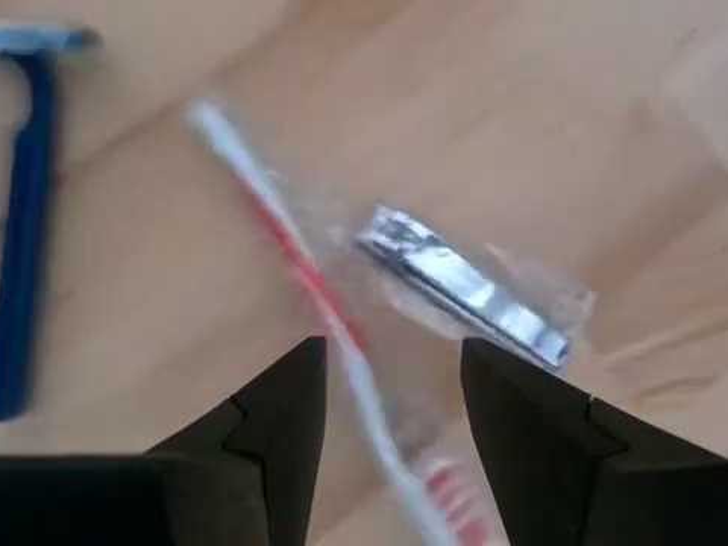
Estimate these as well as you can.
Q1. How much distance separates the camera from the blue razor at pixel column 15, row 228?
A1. Looks like 5.4 inches.

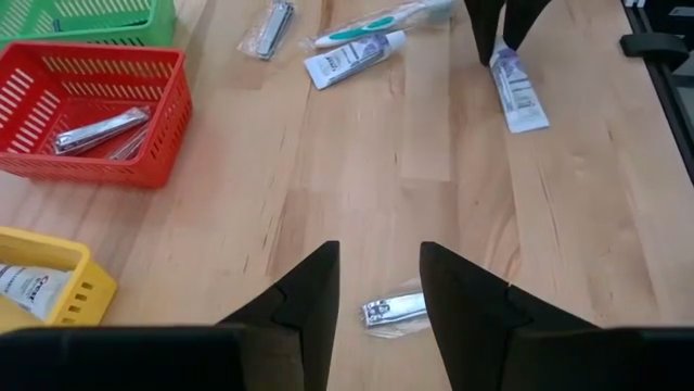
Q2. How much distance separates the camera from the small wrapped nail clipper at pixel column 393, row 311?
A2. Looks like 9.3 inches.

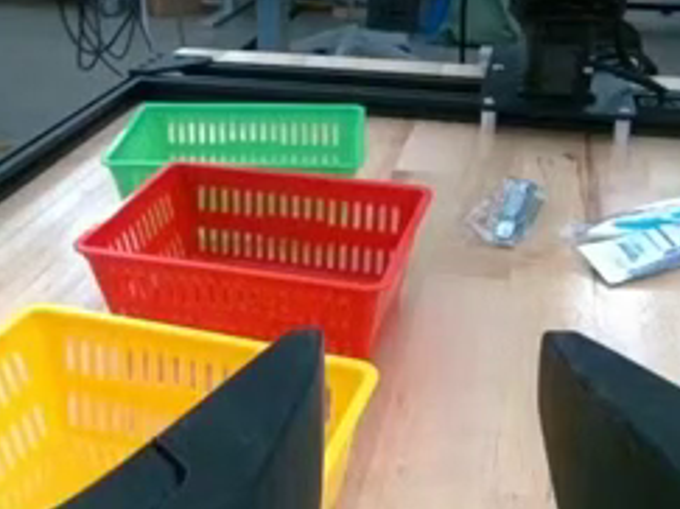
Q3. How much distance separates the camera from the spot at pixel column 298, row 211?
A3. Looks like 19.7 inches.

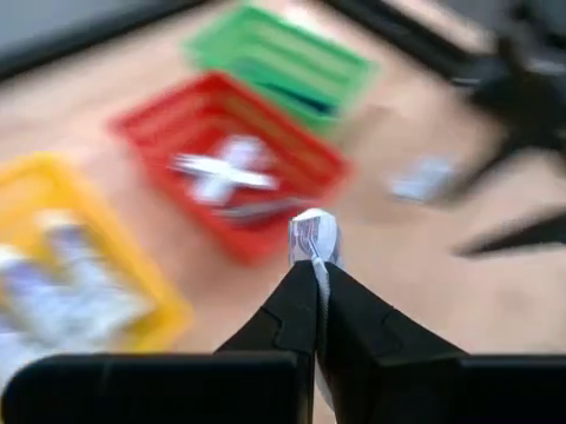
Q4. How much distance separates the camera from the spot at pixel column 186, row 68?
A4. Looks like 16.1 inches.

